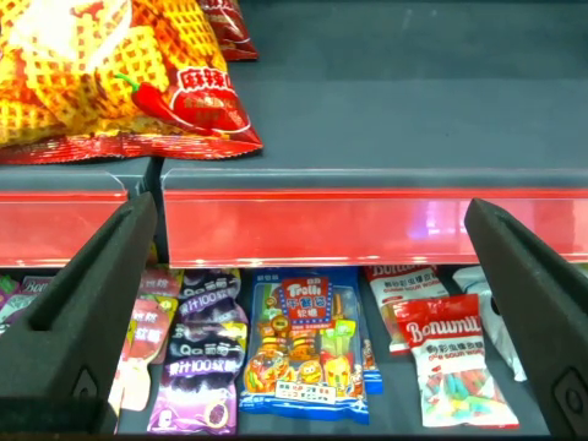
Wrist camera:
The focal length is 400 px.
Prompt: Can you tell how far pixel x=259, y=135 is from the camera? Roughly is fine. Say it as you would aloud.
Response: twenty-six centimetres

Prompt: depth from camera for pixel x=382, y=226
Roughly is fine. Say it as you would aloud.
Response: twenty-six centimetres

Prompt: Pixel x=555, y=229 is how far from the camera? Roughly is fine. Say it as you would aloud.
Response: twenty-six centimetres

